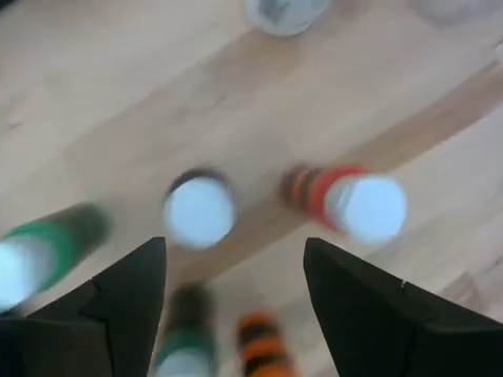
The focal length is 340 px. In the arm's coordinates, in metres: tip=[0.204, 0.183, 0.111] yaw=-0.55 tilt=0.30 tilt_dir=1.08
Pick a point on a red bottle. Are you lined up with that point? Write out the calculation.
Red bottle: pixel (352, 202)
Where the gripper would land: (231, 210)
Gap right in the picture ≈ 0.043 m
Gap up in the picture ≈ 0.014 m
Picture right, in the arm's axes = (cos(yaw), sin(yaw)) = (cos(-0.55), sin(-0.55)) = (0.853, -0.523)
Picture up, in the arm's axes = (-sin(yaw), cos(yaw)) = (0.523, 0.853)
Move = gap right * picture right + gap up * picture up = 0.043 * (0.853, -0.523) + 0.014 * (0.523, 0.853) = (0.044, -0.011) m
Goal = tip + move = (0.204, 0.183) + (0.044, -0.011) = (0.248, 0.172) m
Distance to move = sqrt(0.044^2 + (-0.011)^2) = 0.045 m
Lined up (within 0.02 m)? 0.045 >= 0.02, so no
